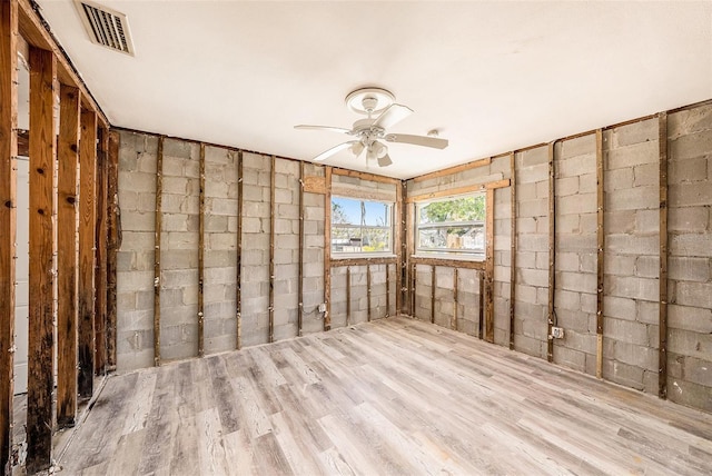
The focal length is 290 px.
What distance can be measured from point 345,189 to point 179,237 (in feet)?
7.90

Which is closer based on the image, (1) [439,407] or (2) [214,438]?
(2) [214,438]

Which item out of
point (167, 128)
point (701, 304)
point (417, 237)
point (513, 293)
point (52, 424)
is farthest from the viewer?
point (417, 237)

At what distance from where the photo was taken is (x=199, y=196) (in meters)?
3.45

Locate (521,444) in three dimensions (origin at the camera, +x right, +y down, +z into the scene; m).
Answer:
(1.14, 1.43, 1.99)

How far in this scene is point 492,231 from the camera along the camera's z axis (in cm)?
395

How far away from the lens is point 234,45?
1.71m

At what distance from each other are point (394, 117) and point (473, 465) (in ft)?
7.74

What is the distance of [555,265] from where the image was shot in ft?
10.8

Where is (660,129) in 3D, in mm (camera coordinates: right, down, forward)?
(2715, -968, 2562)

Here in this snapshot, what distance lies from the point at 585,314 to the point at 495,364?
3.55 ft

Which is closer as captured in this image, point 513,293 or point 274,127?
point 274,127

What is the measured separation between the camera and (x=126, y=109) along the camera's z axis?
261 centimetres

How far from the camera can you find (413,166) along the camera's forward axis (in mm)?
4430

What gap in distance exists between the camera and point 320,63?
6.12 feet

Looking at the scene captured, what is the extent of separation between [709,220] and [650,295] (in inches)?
29.7

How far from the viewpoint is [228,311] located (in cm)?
365

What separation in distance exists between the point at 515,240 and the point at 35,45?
4.55 meters

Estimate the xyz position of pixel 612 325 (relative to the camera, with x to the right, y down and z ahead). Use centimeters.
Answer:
(257, 87, 288)

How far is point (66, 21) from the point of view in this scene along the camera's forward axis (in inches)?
61.0

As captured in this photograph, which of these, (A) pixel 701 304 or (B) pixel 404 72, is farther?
(A) pixel 701 304

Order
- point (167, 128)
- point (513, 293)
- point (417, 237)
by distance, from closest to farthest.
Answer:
point (167, 128) → point (513, 293) → point (417, 237)

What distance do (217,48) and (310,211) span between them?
2657 mm
